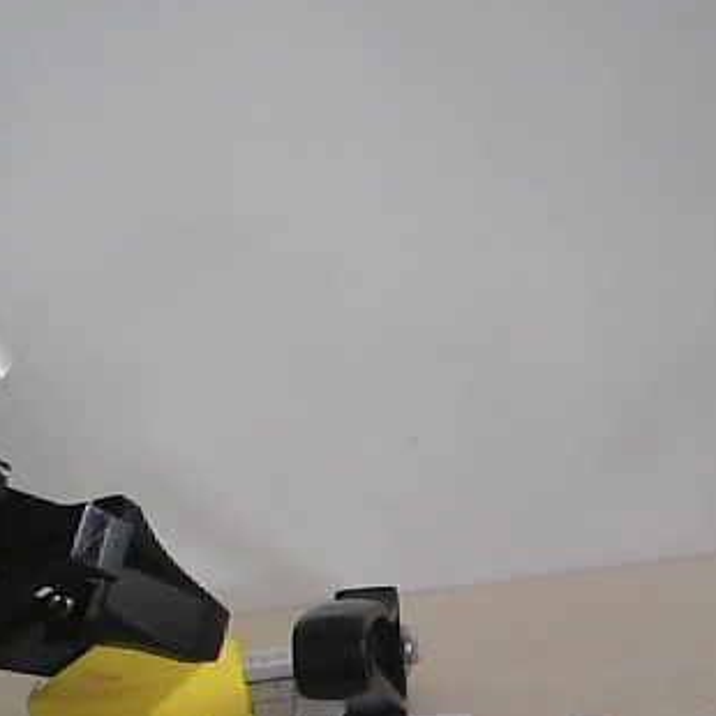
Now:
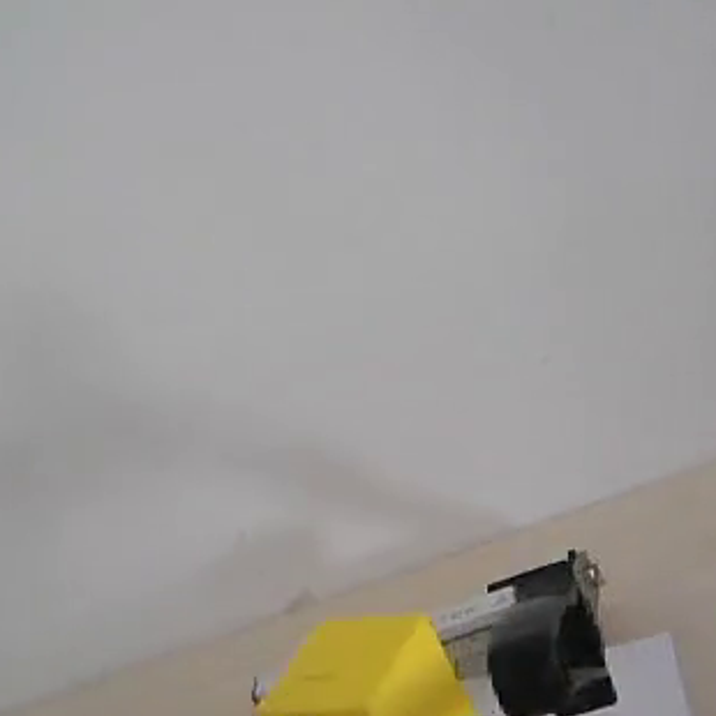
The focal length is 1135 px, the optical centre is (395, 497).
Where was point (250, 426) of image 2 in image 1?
[98, 430]
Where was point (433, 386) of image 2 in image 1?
[293, 436]
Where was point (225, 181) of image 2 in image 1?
[137, 177]
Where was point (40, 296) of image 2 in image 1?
out of view
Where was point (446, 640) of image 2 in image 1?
[250, 681]
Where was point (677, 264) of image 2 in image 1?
[552, 377]
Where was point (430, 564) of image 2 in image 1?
[247, 616]
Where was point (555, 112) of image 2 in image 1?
[472, 202]
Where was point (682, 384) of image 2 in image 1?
[532, 494]
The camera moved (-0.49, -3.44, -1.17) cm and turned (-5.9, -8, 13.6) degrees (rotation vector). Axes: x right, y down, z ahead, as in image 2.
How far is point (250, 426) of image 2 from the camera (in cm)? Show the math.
Match in image 1: (98, 430)
Lens distortion: small
With the camera's turn undone = (98, 430) rotated by (5.9, 8, -13.6) degrees = (238, 368)
Parallax in y = 368 - 426 = -58 px
Pixels from centre = 368 - 497 = -129 px
Depth = (focal length * move down - pixels from centre * move ahead) / parallax = (1135 * (-3.44) - (-129) * (-1.17)) / (-58) = (-3904.4 - 150.93) / (-58) = -4055.33 / (-58) = 69.9 cm
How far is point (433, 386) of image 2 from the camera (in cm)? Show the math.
Match in image 1: (293, 436)
Lens distortion: small
With the camera's turn undone = (293, 436) rotated by (5.9, 8, -13.6) degrees = (425, 326)
Parallax in y = 326 - 386 = -60 px
Pixels from centre = 326 - 497 = -171 px
Depth = (focal length * move down - pixels from centre * move ahead) / parallax = (1135 * (-3.44) - (-171) * (-1.17)) / (-60) = (-3904.4 - 200.07) / (-60) = -4104.47 / (-60) = 68.4 cm
